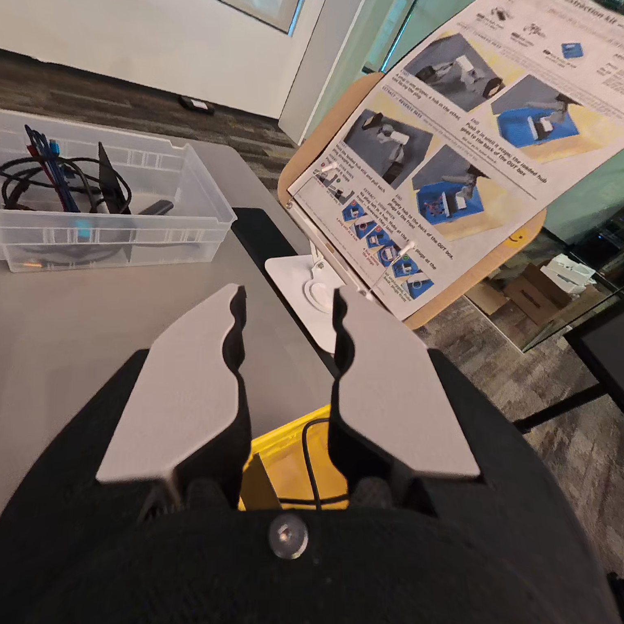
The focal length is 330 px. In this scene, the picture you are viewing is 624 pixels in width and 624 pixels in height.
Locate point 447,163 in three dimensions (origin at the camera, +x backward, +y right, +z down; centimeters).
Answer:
(-42.1, 16.7, -18.7)

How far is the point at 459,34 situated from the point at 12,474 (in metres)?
0.705

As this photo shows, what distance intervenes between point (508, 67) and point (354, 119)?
0.193 metres

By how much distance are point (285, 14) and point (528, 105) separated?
338.1 cm

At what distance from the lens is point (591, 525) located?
166.8 centimetres

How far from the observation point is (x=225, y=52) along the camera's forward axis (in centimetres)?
268.4

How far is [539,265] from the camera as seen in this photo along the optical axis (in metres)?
3.082

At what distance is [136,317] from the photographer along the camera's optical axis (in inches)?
16.67

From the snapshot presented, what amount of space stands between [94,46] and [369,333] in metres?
3.160

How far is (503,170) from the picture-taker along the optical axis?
392 millimetres

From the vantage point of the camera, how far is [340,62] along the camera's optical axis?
3143 mm

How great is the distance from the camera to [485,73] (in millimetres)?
422

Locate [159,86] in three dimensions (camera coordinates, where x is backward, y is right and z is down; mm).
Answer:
(-2573, -1248, -1839)

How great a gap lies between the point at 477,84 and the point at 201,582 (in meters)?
0.543

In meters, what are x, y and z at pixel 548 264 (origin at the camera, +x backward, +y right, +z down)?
(-2.992, 2.043, -0.420)

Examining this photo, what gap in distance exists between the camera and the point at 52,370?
0.336 metres

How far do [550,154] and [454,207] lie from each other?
105mm

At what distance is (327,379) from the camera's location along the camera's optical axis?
0.510 meters
